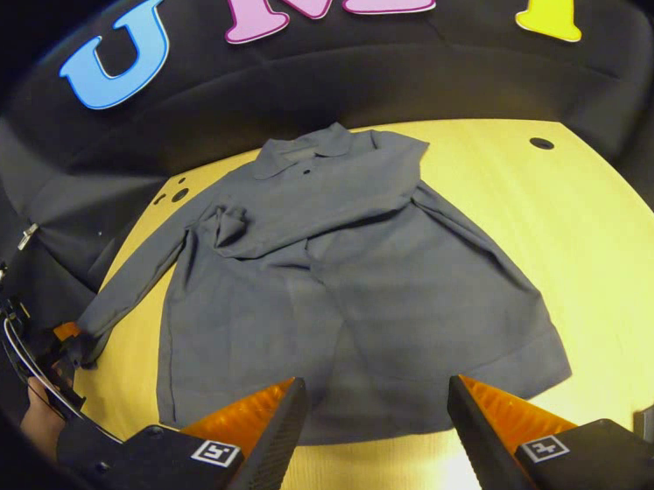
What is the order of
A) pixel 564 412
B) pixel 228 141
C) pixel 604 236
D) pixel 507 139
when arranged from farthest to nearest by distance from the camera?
pixel 228 141
pixel 507 139
pixel 604 236
pixel 564 412

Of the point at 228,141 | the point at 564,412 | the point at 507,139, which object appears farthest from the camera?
the point at 228,141

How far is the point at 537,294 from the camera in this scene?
233mm

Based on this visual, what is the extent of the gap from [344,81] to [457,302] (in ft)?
1.698

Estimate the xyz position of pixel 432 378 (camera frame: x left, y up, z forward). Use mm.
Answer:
(-95, -141, 220)

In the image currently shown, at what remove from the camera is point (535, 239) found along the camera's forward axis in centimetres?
29.2

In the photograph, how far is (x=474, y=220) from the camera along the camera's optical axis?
1.122 ft

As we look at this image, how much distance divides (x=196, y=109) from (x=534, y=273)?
0.739m

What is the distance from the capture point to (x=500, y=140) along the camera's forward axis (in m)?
0.467

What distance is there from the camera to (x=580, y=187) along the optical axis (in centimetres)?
32.4

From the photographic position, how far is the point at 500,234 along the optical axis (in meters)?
0.315

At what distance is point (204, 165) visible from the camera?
29.69 inches

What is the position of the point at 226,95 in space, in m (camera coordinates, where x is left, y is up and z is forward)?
(0.235, 0.372, 0.510)

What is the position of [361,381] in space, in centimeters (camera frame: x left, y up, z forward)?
(-2.9, -15.0, 24.0)

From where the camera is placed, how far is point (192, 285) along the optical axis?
40.7 cm

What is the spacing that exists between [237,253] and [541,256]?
1.380 ft

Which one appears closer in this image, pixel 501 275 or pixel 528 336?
pixel 528 336

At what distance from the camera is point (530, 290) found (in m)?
0.239

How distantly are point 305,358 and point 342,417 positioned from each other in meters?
0.083

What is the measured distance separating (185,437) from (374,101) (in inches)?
26.06

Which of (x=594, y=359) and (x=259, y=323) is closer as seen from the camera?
(x=594, y=359)

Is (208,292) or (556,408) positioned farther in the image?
(208,292)

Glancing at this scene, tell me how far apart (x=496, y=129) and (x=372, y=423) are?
0.668 m
